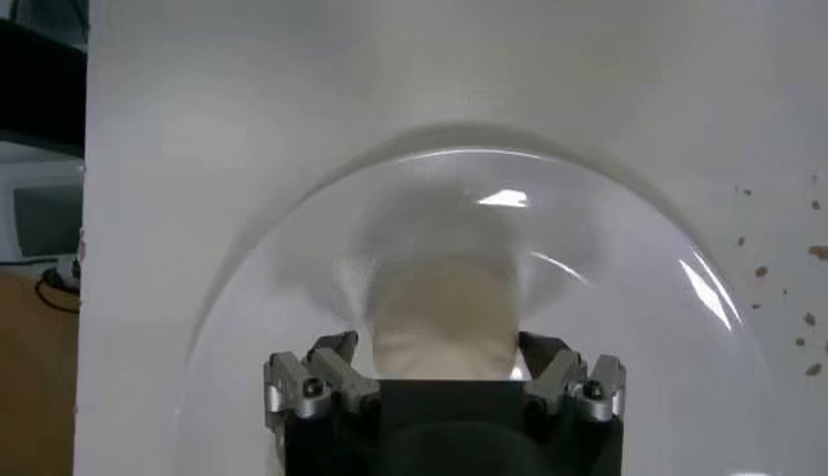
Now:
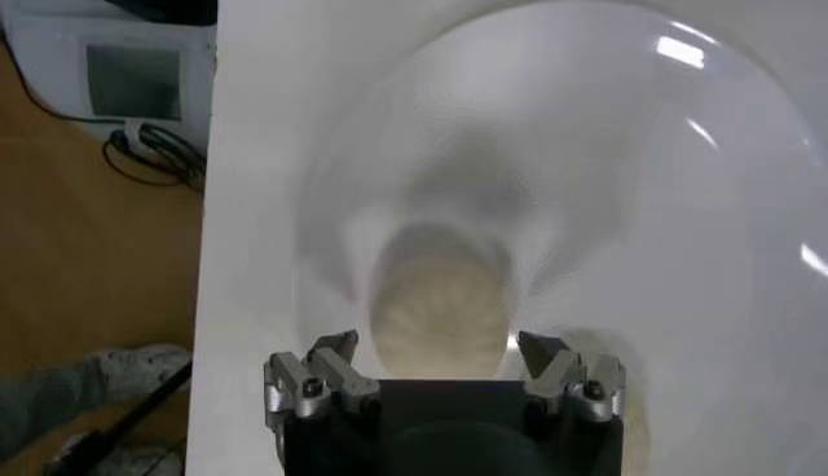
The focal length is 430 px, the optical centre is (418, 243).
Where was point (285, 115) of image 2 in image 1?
[162, 291]
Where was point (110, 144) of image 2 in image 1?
[44, 283]
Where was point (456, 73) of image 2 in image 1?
[327, 232]
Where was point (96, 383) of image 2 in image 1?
out of view
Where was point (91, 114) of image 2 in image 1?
[20, 256]
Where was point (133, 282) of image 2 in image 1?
hidden
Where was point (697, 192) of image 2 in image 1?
[596, 313]
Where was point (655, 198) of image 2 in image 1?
[555, 325]
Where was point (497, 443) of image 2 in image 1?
on the gripper
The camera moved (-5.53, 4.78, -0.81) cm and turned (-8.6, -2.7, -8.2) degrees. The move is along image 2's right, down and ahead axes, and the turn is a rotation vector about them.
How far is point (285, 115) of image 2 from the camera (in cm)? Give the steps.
Same point in image 1: (162, 291)
Lens distortion: small
Without the rotation = (162, 291) rotated by (8.6, 2.7, 8.2) degrees = (189, 191)
Shift in x = 189 - 285 = -96 px
Pixels from centre = 189 - 418 = -229 px
Depth = (focal length · move right - pixels from centre · move ahead) / shift = (430 · (-5.53) - (-229) · (-0.81)) / (-96) = (-2377.9 - 185.49) / (-96) = -2563.39 / (-96) = 26.7 cm
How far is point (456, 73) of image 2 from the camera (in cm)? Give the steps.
Same point in image 1: (327, 232)
Lens distortion: small
Without the rotation = (327, 232) rotated by (8.6, 2.7, 8.2) degrees = (354, 156)
Shift in x = 354 - 456 = -102 px
Pixels from centre = 354 - 418 = -64 px
Depth = (focal length · move right - pixels from centre · move ahead) / shift = (430 · (-5.53) - (-64) · (-0.81)) / (-102) = (-2377.9 - 51.84) / (-102) = -2429.74 / (-102) = 23.8 cm
